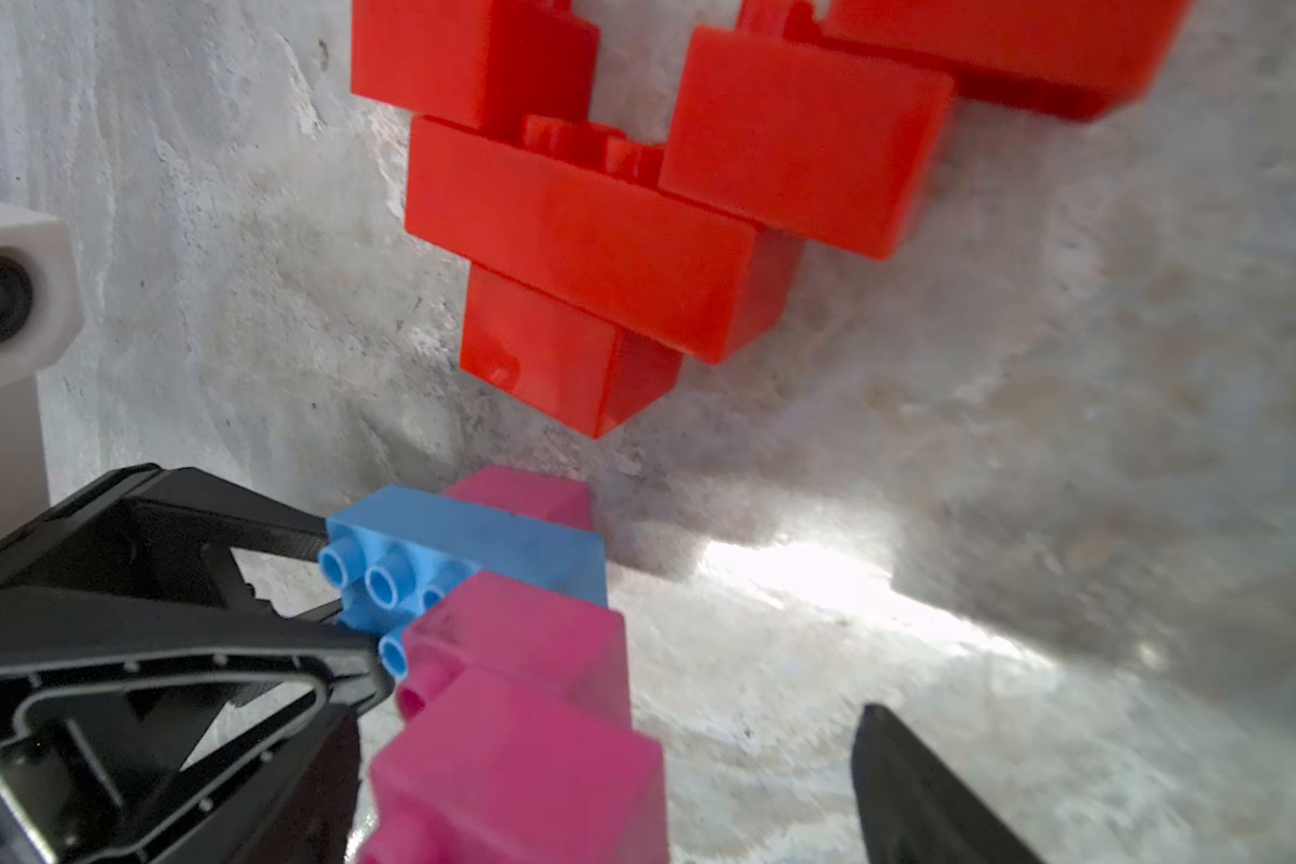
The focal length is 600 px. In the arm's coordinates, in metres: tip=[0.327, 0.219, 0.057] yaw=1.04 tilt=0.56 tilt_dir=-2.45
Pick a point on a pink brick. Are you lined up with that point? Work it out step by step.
Pink brick: at (513, 629)
Where the gripper would land: (726, 590)
Error right in the picture ≈ -0.019 m
Error up in the picture ≈ 0.013 m, after correcting for the viewing angle (in raw pixels, the point is below the landing spot)
Picture right, in the arm's axes = (cos(yaw), sin(yaw)) = (cos(1.04), sin(1.04)) = (0.506, 0.862)
Picture up, in the arm's axes = (-sin(yaw), cos(yaw)) = (-0.862, 0.506)
Move = error right * picture right + error up * picture up = -0.019 * (0.506, 0.862) + 0.013 * (-0.862, 0.506) = (-0.021, -0.010) m
Goal = tip + move = (0.327, 0.219) + (-0.021, -0.010) = (0.306, 0.209) m
Distance to move = sqrt((-0.021)^2 + (-0.010)^2) = 0.023 m
Lined up (within 0.02 m)? 0.023 >= 0.02, so no
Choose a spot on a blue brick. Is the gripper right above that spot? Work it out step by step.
Blue brick: at (411, 543)
Where the gripper would land: (726, 590)
Error right in the picture ≈ -0.055 m
Error up in the picture ≈ 0.013 m
Picture right, in the arm's axes = (cos(yaw), sin(yaw)) = (cos(1.04), sin(1.04)) = (0.506, 0.862)
Picture up, in the arm's axes = (-sin(yaw), cos(yaw)) = (-0.862, 0.506)
Move = error right * picture right + error up * picture up = -0.055 * (0.506, 0.862) + 0.013 * (-0.862, 0.506) = (-0.039, -0.041) m
Goal = tip + move = (0.327, 0.219) + (-0.039, -0.041) = (0.288, 0.178) m
Distance to move = sqrt((-0.039)^2 + (-0.041)^2) = 0.057 m
Lined up (within 0.02 m)? 0.057 >= 0.02, so no
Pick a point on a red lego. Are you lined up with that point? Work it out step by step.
Red lego: at (806, 129)
Where the gripper would land: (726, 590)
Error right in the picture ≈ 0.018 m
Error up in the picture ≈ 0.084 m
Picture right, in the arm's axes = (cos(yaw), sin(yaw)) = (cos(1.04), sin(1.04)) = (0.506, 0.862)
Picture up, in the arm's axes = (-sin(yaw), cos(yaw)) = (-0.862, 0.506)
Move = error right * picture right + error up * picture up = 0.018 * (0.506, 0.862) + 0.084 * (-0.862, 0.506) = (-0.063, 0.058) m
Goal = tip + move = (0.327, 0.219) + (-0.063, 0.058) = (0.264, 0.277) m
Distance to move = sqrt((-0.063)^2 + 0.058^2) = 0.086 m
Lined up (within 0.02 m)? 0.086 >= 0.02, so no
